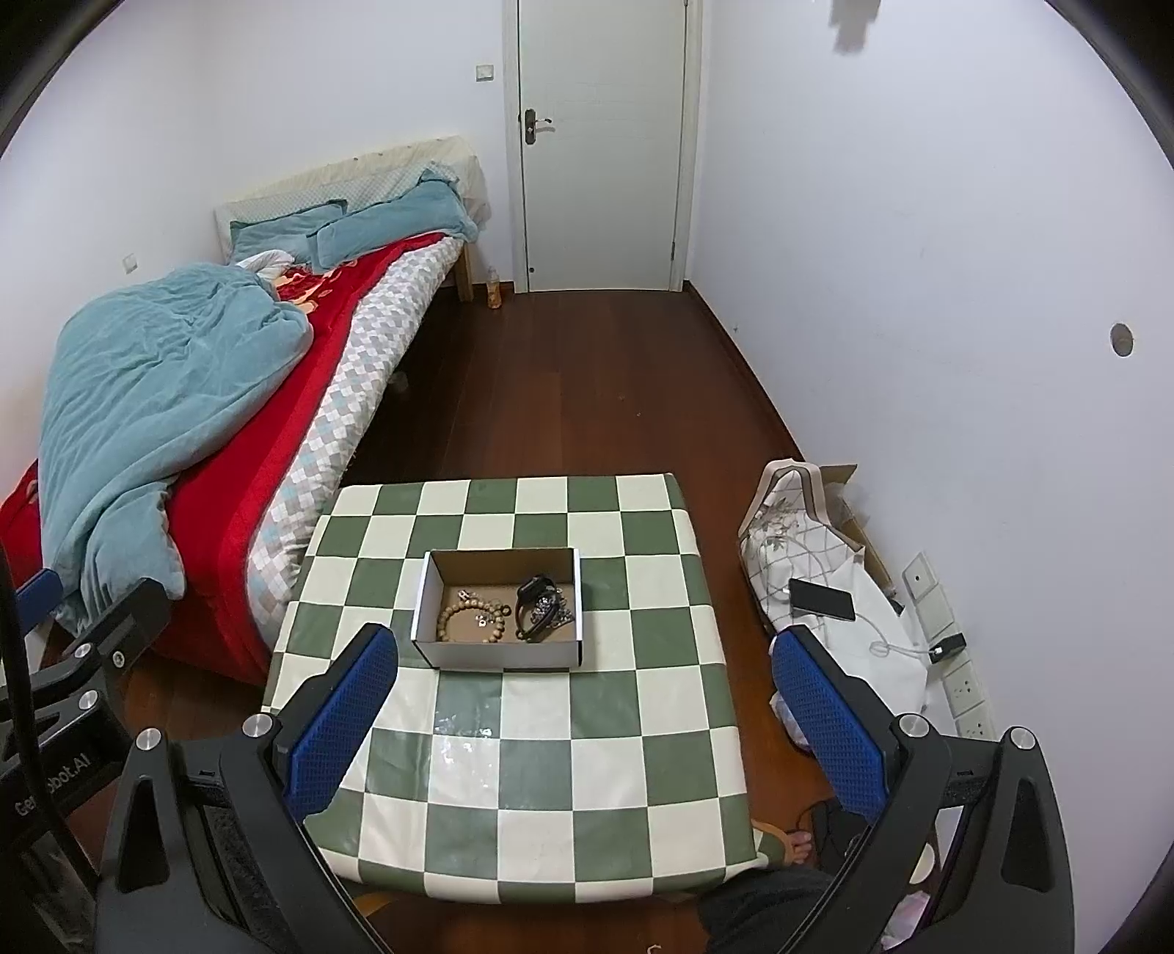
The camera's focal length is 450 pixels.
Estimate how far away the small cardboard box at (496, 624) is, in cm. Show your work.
Real size ≈ 14.2 cm
Edge pixels: (495, 550), (498, 671)
Apparent size = √((498 − 495)² + (671 − 550)²) = 121 px
Distance from the camera = focal length × real size / apparent size = 450 × 14.2 / 121 = 52.8 cm
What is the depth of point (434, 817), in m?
0.364
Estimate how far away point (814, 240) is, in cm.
103.6
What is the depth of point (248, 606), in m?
0.535
